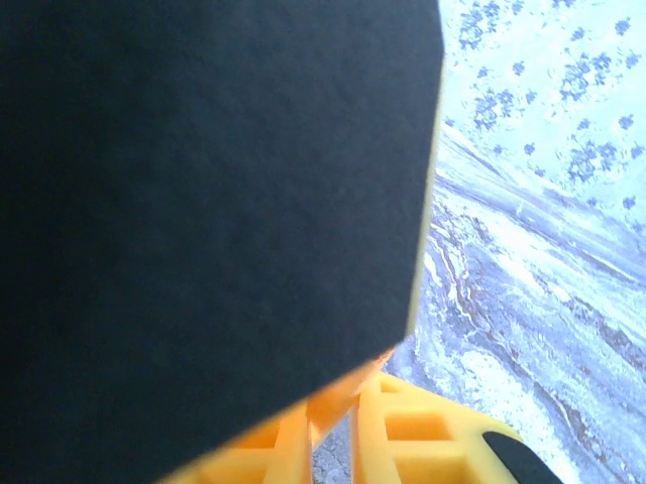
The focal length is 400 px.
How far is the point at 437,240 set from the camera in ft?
0.904

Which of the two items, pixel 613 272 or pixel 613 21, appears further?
pixel 613 21

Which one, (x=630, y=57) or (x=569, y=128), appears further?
(x=569, y=128)

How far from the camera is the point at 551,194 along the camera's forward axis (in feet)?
1.312

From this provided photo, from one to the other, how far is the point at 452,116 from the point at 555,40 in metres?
0.119

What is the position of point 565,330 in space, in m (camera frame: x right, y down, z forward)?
(0.155, 0.056, 0.250)

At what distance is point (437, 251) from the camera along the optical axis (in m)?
0.267

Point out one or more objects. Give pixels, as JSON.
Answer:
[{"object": "dark shaded panel", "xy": [203, 202]}]

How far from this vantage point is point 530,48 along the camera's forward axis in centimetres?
39.0

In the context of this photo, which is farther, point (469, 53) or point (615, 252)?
point (469, 53)

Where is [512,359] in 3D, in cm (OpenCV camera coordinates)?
(10.4, 6.5, 21.7)

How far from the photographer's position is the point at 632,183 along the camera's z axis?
0.403m

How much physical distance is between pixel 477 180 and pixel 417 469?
0.347 metres

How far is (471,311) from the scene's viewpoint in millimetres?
235

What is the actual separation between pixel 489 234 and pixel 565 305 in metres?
0.072

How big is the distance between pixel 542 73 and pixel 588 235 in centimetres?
17.0

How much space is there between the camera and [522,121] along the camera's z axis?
424 mm

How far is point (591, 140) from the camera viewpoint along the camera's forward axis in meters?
0.402
